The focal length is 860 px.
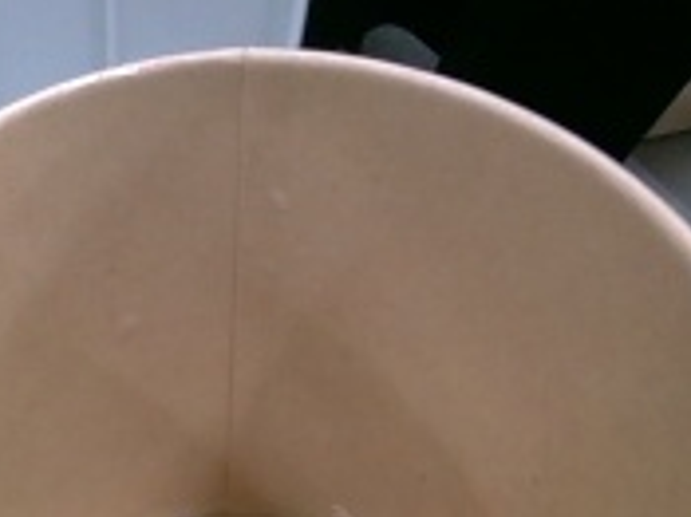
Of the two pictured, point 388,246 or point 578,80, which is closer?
point 388,246

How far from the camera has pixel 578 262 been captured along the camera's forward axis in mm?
96

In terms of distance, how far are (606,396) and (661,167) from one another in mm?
1948

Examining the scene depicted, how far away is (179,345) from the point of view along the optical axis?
13.4 cm

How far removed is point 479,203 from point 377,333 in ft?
0.111

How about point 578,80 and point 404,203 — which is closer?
point 404,203

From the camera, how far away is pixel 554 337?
0.328ft

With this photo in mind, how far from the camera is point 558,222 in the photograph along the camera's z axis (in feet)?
0.316

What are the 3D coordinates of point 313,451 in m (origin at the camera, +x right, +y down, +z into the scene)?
(-0.006, 0.035, 0.154)

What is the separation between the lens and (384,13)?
1.731m

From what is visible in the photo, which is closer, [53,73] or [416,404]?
[416,404]

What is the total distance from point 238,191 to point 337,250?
1.6 cm

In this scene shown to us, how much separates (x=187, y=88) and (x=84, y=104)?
1.3cm

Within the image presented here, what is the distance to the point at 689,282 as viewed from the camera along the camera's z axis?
0.085 metres

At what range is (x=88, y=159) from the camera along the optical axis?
0.312 ft

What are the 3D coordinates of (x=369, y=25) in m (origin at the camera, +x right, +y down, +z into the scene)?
(0.036, -0.450, 1.734)

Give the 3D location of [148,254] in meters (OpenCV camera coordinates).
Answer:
(-0.027, -0.001, 0.115)

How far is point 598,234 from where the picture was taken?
9.3cm

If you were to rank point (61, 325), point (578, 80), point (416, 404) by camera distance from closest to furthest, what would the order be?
point (61, 325)
point (416, 404)
point (578, 80)

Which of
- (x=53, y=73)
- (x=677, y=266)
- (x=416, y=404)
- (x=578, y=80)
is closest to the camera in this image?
(x=677, y=266)

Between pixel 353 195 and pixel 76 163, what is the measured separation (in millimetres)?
36

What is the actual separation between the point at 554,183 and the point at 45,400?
0.069 m

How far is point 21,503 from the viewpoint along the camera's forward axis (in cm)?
11.0
